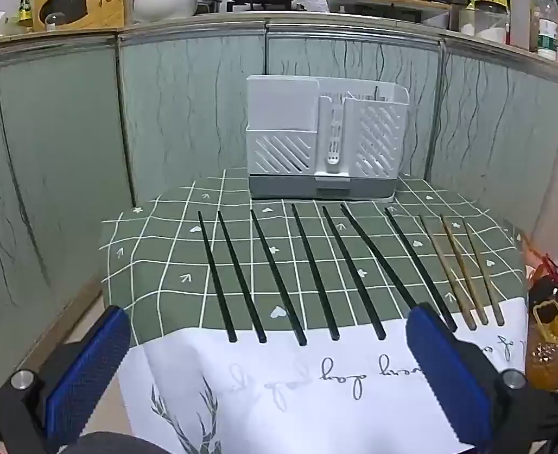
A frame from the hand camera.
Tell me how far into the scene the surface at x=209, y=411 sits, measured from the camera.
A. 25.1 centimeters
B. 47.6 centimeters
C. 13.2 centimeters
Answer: A.
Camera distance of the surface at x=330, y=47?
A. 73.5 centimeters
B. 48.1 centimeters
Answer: A.
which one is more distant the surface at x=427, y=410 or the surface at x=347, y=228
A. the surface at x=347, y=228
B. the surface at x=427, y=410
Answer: A.
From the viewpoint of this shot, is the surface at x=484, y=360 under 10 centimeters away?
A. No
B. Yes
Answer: B.
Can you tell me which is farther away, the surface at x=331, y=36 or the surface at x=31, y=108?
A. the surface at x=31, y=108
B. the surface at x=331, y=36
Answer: B.
